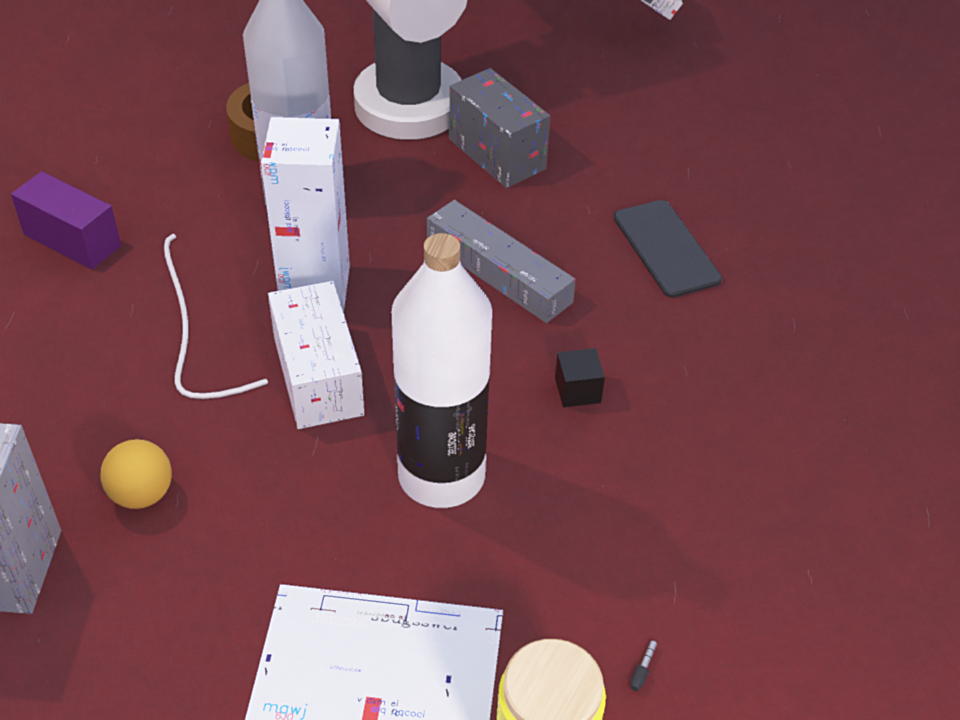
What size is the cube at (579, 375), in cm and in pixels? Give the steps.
Physical span ~ 5.7 cm
Edge pixels: (576, 350), (583, 404)
Apparent span = sqrt((583 - 576)**2 + (404 - 350)**2) = 54 px
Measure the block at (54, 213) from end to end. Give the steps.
Physical span ~ 13.2 cm
Edge pixels: (12, 193), (120, 246)
Apparent span = sqrt((120 - 12)**2 + (246 - 193)**2) = 120 px
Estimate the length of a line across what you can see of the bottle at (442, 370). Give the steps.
Physical span ~ 8.5 cm
Edge pixels: (394, 370), (489, 370)
Apparent span = 489 - 394 = 95 px
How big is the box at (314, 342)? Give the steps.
Physical span ~ 14.9 cm
Edge pixels: (300, 287), (334, 420)
Apparent span = sqrt((334 - 300)**2 + (420 - 287)**2) = 137 px
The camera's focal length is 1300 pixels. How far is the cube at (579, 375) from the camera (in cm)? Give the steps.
Distance = focal length * physical span / apparent span = 1300 * 5.7 / 54 = 137.2 cm
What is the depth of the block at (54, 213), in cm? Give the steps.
Distance = focal length * physical span / apparent span = 1300 * 13.2 / 120 = 143.0 cm
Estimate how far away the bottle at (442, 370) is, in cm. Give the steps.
Distance = focal length * physical span / apparent span = 1300 * 8.5 / 95 = 116.3 cm
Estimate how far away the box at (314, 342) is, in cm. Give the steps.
Distance = focal length * physical span / apparent span = 1300 * 14.9 / 137 = 141.4 cm
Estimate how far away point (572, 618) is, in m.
1.200
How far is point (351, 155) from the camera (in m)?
1.643
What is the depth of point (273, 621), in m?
1.191
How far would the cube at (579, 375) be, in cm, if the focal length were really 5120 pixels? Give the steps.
Distance = focal length * physical span / apparent span = 5120 * 5.7 / 54 = 540.4 cm
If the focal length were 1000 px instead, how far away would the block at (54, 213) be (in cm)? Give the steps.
Distance = focal length * physical span / apparent span = 1000 * 13.2 / 120 = 110.0 cm
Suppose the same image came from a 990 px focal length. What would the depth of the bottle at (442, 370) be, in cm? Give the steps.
Distance = focal length * physical span / apparent span = 990 * 8.5 / 95 = 88.6 cm
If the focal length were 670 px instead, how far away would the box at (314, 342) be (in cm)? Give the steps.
Distance = focal length * physical span / apparent span = 670 * 14.9 / 137 = 72.9 cm
